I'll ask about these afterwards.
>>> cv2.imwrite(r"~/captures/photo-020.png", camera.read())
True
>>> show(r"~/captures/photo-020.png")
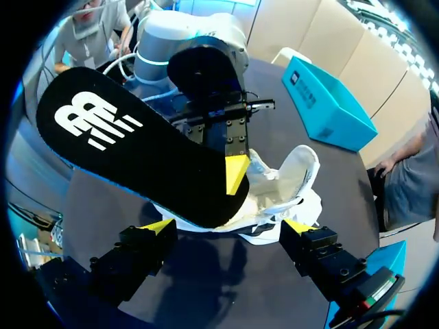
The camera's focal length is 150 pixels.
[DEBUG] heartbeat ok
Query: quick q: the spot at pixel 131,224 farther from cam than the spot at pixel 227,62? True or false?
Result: True
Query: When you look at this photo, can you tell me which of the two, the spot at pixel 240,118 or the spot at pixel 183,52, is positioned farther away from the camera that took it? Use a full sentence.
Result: Looking at the spot at pixel 240,118 and the spot at pixel 183,52, the one further back is the spot at pixel 240,118.
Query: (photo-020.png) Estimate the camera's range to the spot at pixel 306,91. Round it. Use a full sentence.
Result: The spot at pixel 306,91 appears at a camera distance of 38 centimetres.
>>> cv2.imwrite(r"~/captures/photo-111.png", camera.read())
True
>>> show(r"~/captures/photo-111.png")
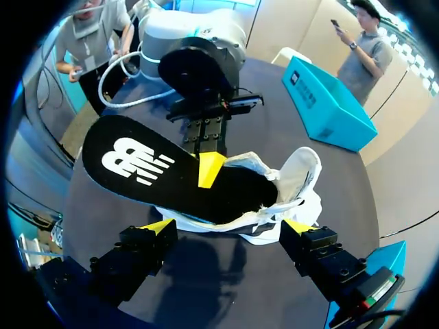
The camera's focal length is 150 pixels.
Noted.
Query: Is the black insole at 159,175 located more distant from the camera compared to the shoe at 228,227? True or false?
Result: False
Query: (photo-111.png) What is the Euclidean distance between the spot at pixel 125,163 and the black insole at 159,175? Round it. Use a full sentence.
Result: The vector from the spot at pixel 125,163 to the black insole at 159,175 has a length of 3 centimetres.
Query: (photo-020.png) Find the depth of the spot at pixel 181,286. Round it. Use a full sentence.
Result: The z-distance from the camera to the spot at pixel 181,286 is 17 centimetres.
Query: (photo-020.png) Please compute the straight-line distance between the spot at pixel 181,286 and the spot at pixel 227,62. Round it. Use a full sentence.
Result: The distance from the spot at pixel 181,286 to the spot at pixel 227,62 is 31 centimetres.
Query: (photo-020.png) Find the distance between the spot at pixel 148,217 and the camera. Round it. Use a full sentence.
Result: The depth at the spot at pixel 148,217 is 21 centimetres.
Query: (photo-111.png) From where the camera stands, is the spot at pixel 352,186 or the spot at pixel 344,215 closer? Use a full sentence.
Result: Of the spot at pixel 352,186 and the spot at pixel 344,215, the shallower in depth is the spot at pixel 344,215.
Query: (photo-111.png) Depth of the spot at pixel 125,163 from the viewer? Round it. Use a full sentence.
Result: The depth at the spot at pixel 125,163 is 8 centimetres.
